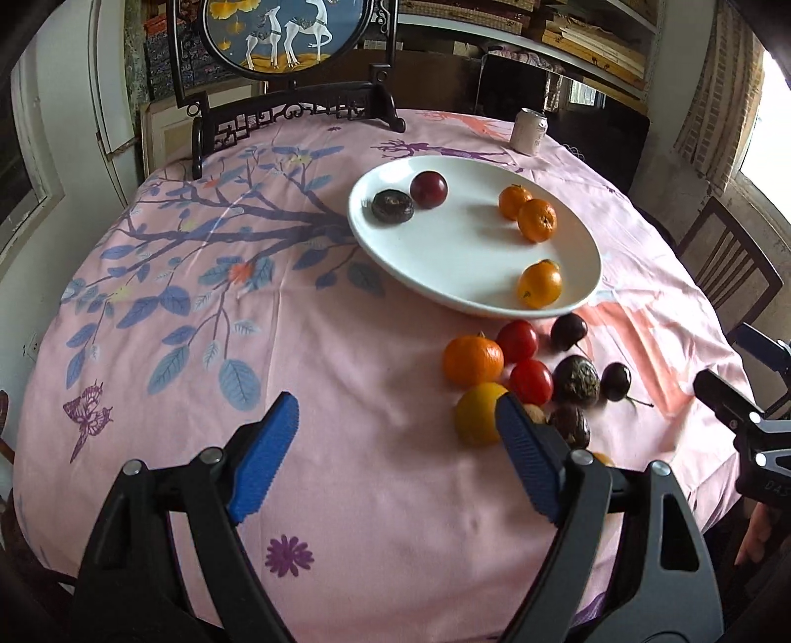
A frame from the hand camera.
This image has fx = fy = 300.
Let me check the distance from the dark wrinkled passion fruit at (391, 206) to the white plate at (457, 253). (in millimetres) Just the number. 75
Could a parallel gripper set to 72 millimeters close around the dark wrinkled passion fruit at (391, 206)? Yep
